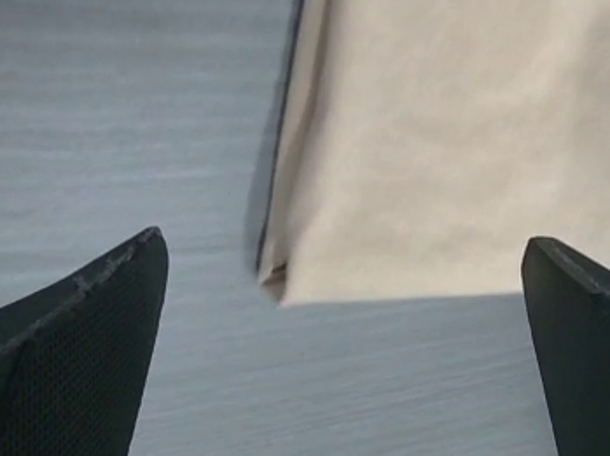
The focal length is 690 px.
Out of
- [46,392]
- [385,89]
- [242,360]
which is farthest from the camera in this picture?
[242,360]

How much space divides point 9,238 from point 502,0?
0.650 feet

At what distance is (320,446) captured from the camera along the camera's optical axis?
1.171 feet

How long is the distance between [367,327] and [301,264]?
0.263ft

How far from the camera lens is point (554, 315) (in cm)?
12.4

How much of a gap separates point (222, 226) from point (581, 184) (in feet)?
0.53

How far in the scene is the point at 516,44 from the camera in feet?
0.87

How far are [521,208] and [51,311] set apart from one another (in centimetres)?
23.7

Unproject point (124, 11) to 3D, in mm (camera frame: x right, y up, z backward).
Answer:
(-57, 69, -218)

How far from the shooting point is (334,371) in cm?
33.3

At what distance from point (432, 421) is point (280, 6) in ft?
0.81

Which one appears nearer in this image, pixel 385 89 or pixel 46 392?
pixel 46 392

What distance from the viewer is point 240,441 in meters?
0.33

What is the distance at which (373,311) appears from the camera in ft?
1.06

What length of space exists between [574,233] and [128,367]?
246mm

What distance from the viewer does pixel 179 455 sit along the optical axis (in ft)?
1.06

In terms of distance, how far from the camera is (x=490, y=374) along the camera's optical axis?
0.38 m

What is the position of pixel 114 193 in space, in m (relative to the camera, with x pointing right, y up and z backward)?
(-0.067, 0.013, -0.248)

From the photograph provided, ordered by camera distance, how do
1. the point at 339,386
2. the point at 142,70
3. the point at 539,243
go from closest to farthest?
the point at 539,243
the point at 142,70
the point at 339,386

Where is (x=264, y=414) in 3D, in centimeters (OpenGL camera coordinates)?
(-1.8, -8.6, -33.1)

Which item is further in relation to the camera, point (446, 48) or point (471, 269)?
point (471, 269)

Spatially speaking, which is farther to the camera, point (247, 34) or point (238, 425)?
point (238, 425)

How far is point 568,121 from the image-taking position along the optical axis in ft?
0.94
